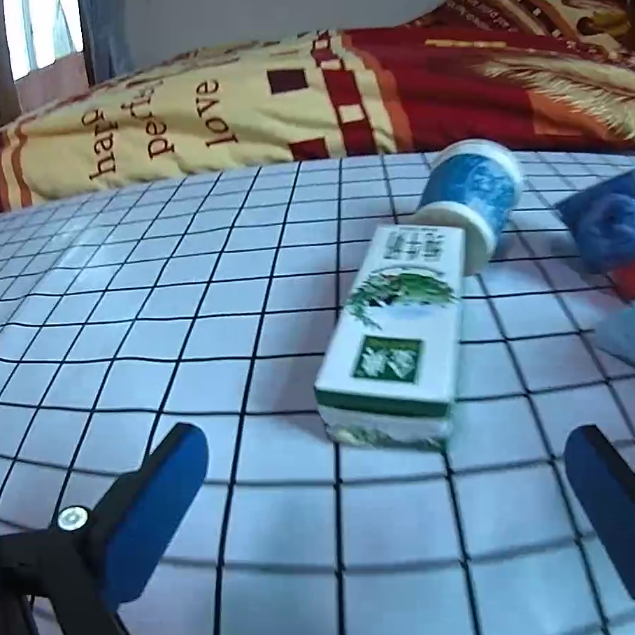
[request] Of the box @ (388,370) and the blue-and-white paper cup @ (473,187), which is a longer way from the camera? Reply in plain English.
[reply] In terms of distance to the camera, between the box @ (388,370) and the blue-and-white paper cup @ (473,187) the larger belongs to the blue-and-white paper cup.
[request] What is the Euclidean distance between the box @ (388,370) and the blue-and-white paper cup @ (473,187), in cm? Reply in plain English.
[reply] The 3D distance between the box @ (388,370) and the blue-and-white paper cup @ (473,187) comes to 14 centimeters.
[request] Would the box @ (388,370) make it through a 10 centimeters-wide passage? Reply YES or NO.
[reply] YES
